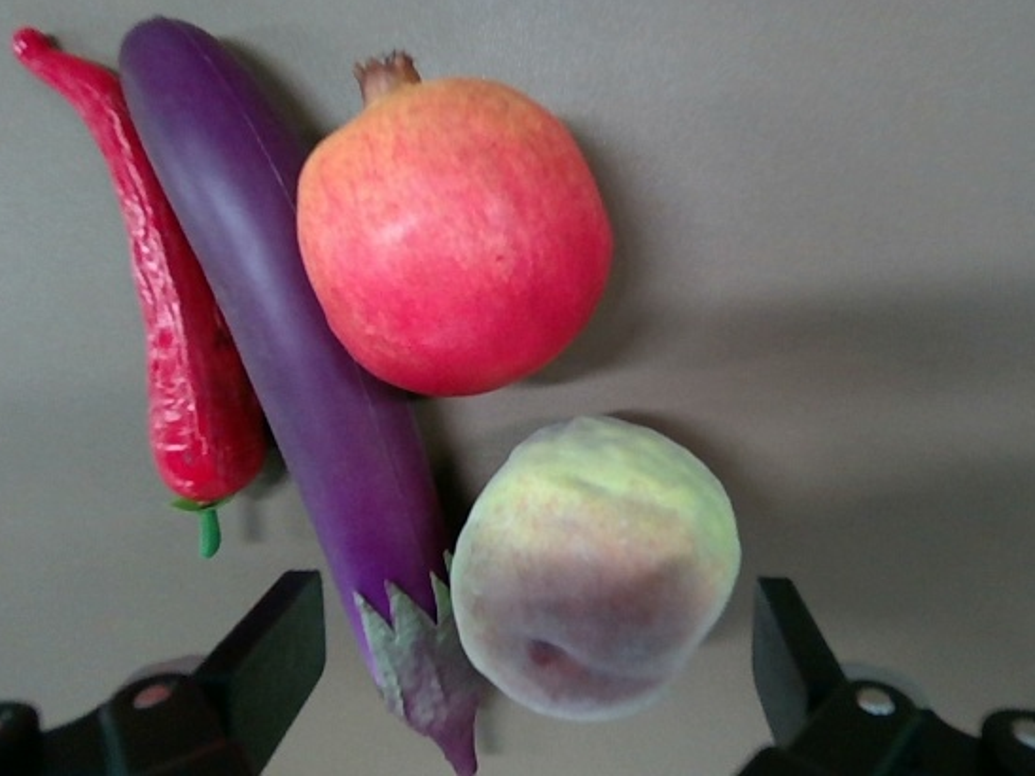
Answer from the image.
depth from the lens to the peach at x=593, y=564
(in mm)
~166 millimetres

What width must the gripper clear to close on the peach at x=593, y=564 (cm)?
~6.3 centimetres

